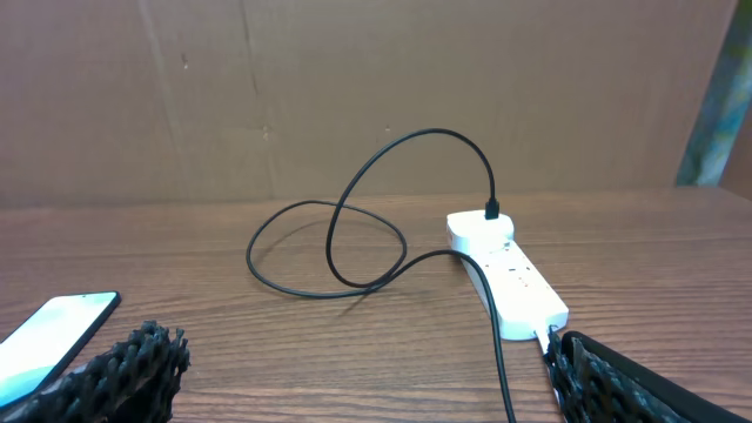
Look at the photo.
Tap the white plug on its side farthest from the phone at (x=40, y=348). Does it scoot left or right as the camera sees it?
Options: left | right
left
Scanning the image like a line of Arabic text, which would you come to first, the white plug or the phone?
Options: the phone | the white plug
the white plug
